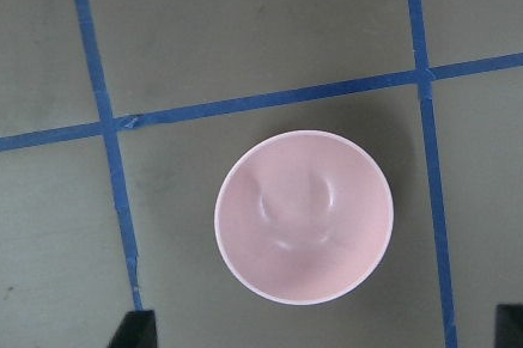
[request] how wide the small deep pink bowl is? Tell me briefly.
[reply] Around 12 cm, I'd say.
